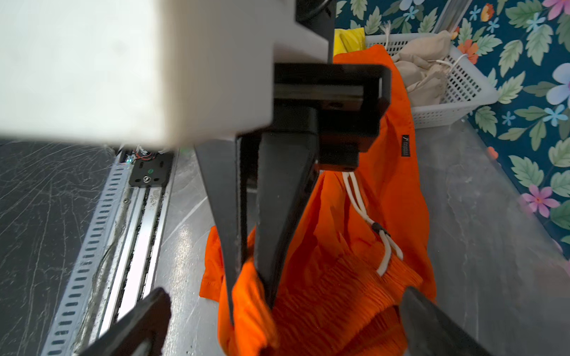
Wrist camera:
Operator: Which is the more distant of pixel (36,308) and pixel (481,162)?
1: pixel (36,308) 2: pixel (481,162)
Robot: 2
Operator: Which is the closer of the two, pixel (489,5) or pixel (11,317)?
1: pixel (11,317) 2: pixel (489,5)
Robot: 1
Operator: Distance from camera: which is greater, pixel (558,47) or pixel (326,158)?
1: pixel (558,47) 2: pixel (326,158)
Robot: 1
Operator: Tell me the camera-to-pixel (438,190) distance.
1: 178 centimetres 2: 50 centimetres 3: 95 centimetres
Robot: 2
